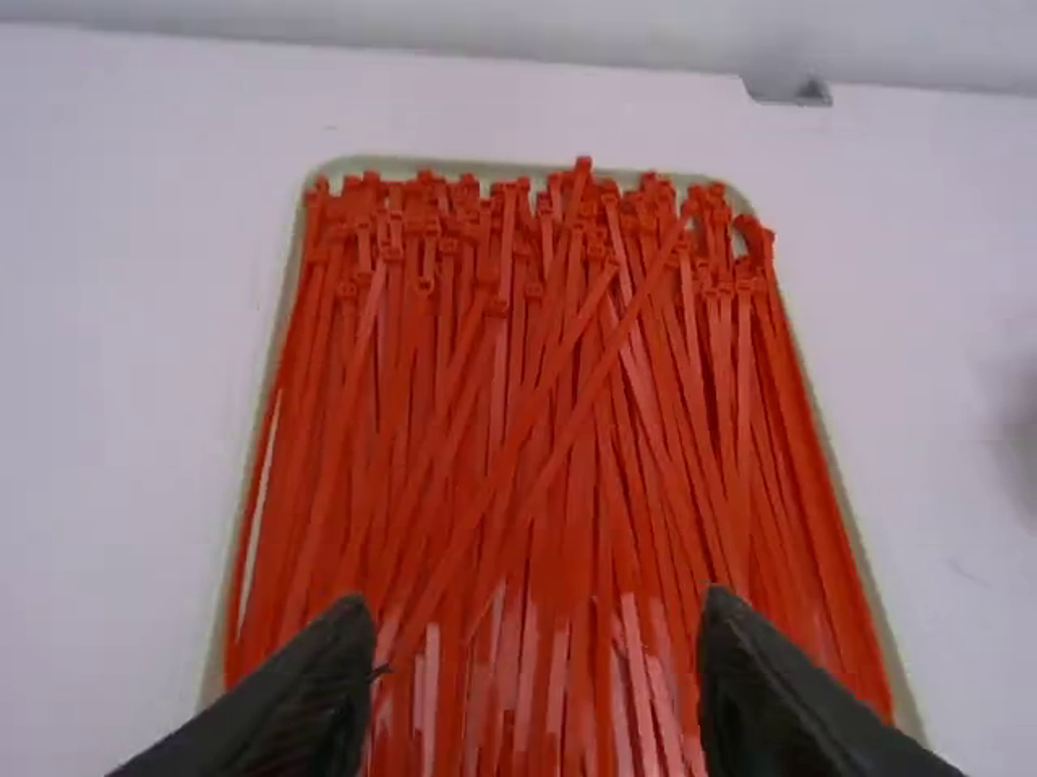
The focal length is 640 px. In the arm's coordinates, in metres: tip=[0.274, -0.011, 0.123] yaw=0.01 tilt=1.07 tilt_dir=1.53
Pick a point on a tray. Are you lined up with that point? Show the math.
Tray: at (258, 411)
Going straight down, the gripper lands at: (496, 741)
Gap right in the picture ≈ -0.106 m
Gap up in the picture ≈ 0.124 m
Picture right, in the arm's axes = (cos(yaw), sin(yaw)) = (cos(0.01), sin(0.01)) = (1.000, 0.010)
Picture up, in the arm's axes = (-sin(yaw), cos(yaw)) = (-0.010, 1.000)
Move = gap right · picture right + gap up · picture up = -0.106 · (1.000, 0.010) + 0.124 · (-0.010, 1.000) = (-0.107, 0.123) m
New position = tip + move = (0.274, -0.011) + (-0.107, 0.123) = (0.167, 0.112) m
Length of the move = √((-0.107)² + 0.123²) = 0.163 m
Lined up (within 0.02 m)? 0.163 ≥ 0.02, so no
